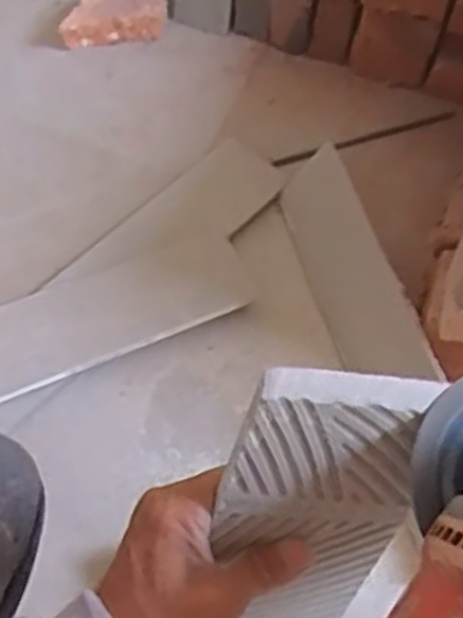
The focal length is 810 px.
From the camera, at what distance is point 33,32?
1.041m

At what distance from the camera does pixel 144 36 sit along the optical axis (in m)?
1.034

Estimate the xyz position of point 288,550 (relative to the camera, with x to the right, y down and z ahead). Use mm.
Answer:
(28, 118, 400)

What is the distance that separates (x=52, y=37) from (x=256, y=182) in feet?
1.134

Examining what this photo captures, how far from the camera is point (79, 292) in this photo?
817 mm

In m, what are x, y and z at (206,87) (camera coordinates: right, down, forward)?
(-0.032, -0.276, 1.005)

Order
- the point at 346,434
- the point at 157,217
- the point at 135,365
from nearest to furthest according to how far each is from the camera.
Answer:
the point at 346,434, the point at 135,365, the point at 157,217

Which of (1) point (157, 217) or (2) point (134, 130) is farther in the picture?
(2) point (134, 130)

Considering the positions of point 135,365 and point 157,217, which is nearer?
point 135,365

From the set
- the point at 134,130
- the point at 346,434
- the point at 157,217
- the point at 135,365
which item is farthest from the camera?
the point at 134,130

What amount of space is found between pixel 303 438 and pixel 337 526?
7.2cm

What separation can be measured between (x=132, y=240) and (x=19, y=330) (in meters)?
0.155

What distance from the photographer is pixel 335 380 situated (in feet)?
1.108

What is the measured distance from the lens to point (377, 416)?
347 mm

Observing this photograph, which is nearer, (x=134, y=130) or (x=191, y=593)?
(x=191, y=593)

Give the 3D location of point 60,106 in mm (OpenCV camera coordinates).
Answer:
(-210, -249, 987)

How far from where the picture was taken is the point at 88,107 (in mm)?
990

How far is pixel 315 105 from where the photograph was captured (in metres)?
1.007

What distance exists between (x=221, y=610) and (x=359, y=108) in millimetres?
755

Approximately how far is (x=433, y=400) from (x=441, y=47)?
2.418 ft

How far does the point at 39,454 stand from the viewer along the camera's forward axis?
2.482ft

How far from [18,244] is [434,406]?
617 millimetres

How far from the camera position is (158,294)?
2.665 feet
